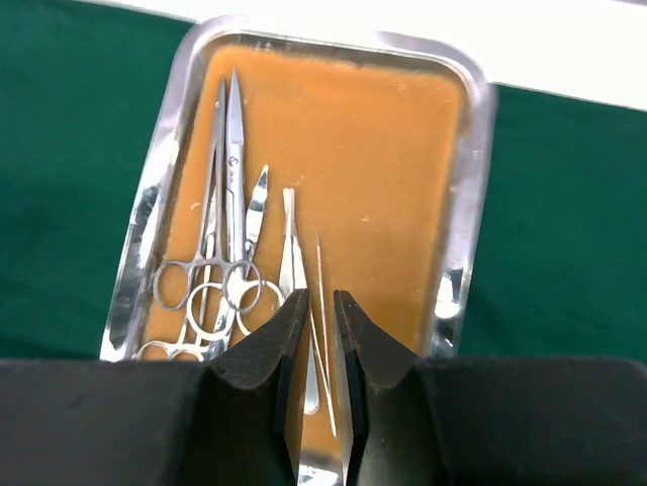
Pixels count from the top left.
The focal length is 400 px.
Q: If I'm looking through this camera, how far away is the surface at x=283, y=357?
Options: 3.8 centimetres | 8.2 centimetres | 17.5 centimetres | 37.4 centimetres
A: 8.2 centimetres
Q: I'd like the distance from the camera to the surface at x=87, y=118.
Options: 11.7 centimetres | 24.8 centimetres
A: 24.8 centimetres
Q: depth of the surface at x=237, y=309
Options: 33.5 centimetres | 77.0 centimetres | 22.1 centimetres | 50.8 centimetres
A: 22.1 centimetres
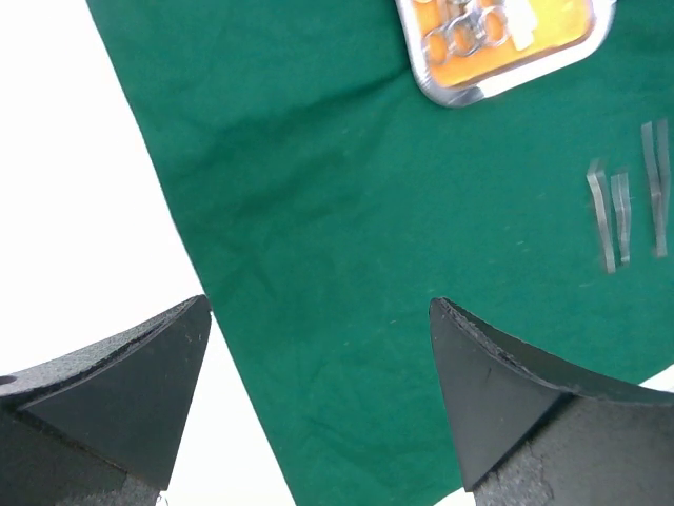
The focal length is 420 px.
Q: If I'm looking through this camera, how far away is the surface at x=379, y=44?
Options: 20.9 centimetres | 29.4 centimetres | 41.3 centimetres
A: 29.4 centimetres
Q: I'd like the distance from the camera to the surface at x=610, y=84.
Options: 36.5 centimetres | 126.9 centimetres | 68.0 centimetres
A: 36.5 centimetres
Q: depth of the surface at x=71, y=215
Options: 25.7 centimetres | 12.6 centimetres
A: 25.7 centimetres
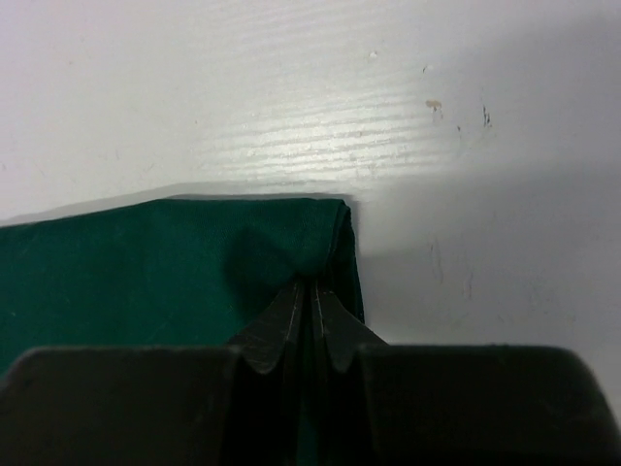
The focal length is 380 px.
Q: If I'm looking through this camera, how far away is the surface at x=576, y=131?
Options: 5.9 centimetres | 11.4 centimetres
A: 11.4 centimetres
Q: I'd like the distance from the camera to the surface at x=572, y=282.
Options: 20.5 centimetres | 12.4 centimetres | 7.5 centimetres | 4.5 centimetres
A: 12.4 centimetres
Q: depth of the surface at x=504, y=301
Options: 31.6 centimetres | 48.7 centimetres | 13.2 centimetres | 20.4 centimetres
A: 13.2 centimetres
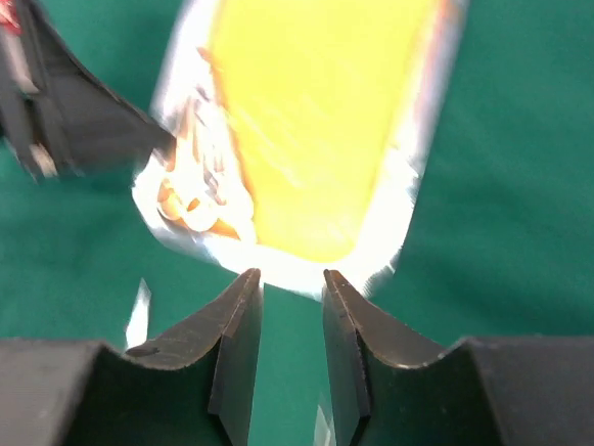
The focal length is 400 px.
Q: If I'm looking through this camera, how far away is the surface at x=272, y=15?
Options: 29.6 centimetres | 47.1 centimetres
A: 29.6 centimetres
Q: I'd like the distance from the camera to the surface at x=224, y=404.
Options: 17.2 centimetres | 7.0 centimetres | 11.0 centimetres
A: 7.0 centimetres
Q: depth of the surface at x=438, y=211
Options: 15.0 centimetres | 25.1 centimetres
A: 25.1 centimetres
